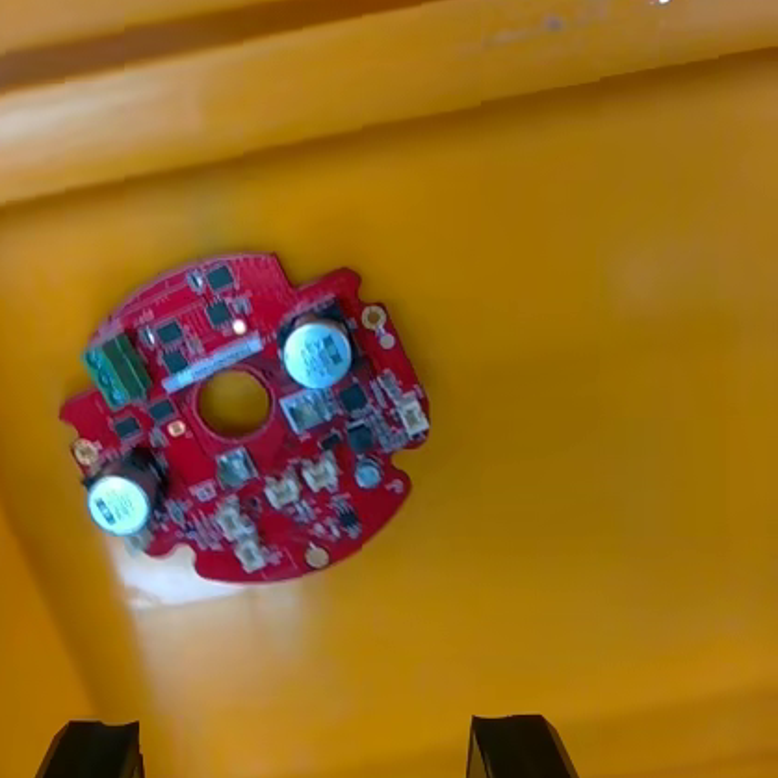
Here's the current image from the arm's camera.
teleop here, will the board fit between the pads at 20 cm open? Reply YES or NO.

YES.

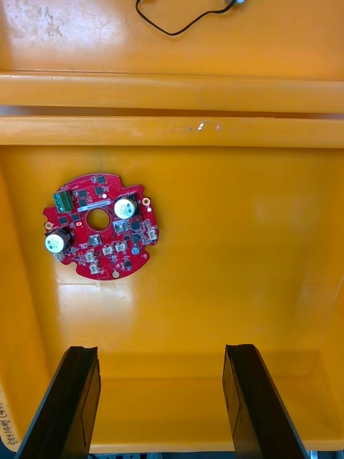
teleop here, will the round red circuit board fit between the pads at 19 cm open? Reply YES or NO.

YES.

